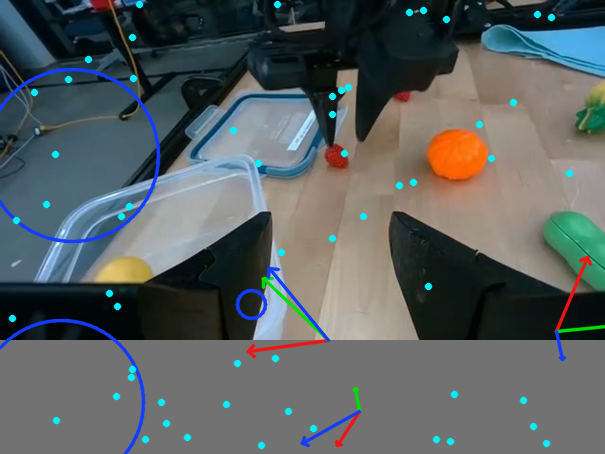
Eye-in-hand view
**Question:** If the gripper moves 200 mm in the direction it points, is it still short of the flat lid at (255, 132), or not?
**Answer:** yes

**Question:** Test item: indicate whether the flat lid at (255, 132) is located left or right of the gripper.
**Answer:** left

